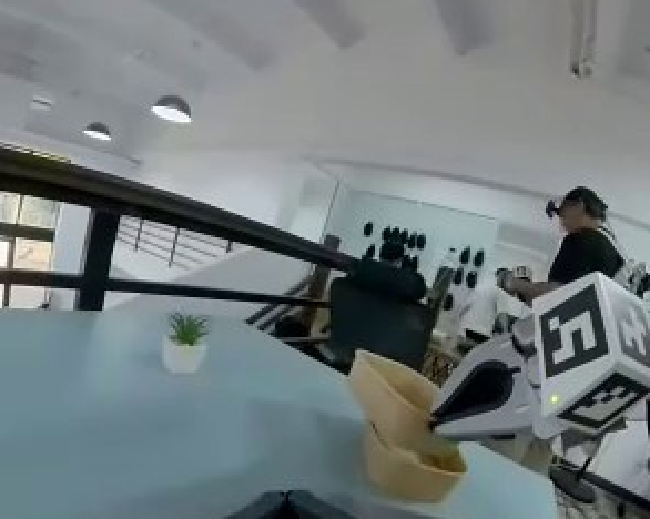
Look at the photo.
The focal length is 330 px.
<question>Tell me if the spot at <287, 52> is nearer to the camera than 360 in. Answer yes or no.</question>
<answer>Yes</answer>
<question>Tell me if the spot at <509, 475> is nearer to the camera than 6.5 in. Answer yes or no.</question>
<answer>No</answer>
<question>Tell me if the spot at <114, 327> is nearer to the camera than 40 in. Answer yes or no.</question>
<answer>Yes</answer>
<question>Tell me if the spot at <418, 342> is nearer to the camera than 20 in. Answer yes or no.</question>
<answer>No</answer>
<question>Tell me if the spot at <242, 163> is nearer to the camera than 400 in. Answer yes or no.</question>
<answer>Yes</answer>
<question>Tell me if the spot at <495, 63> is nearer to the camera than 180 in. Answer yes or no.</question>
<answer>Yes</answer>
